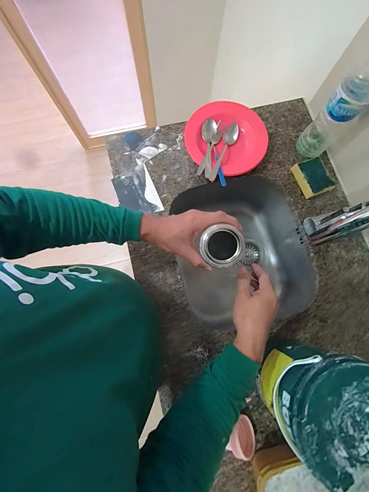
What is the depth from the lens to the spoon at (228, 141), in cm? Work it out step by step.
Opposite edges: (238, 125), (209, 178)
Actual span across the view ≈ 16.1 cm
Apparent span = √((238 - 209)² + (178 - 125)²) = 60 px
Focal length ≈ 220 px
Depth = focal length × actual span / apparent span = 220 × 16.1 / 60 = 59.0 cm
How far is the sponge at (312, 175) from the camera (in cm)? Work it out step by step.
Opposite edges: (304, 160), (321, 193)
Actual span across the view ≈ 10.1 cm
Apparent span = √((321 - 304)² + (193 - 160)²) = 37 px
Depth = focal length × actual span / apparent span = 220 × 10.1 / 37 = 60.1 cm
